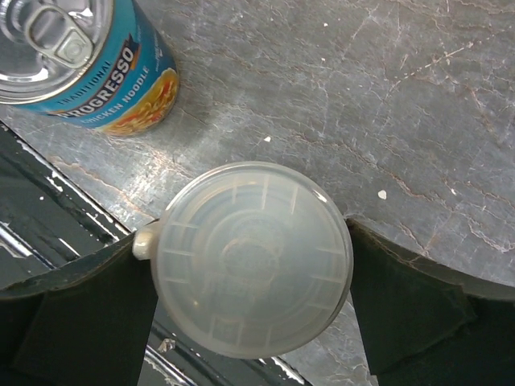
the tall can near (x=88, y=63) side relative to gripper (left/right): left
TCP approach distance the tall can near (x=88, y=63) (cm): 4.6
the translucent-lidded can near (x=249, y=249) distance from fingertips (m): 0.048
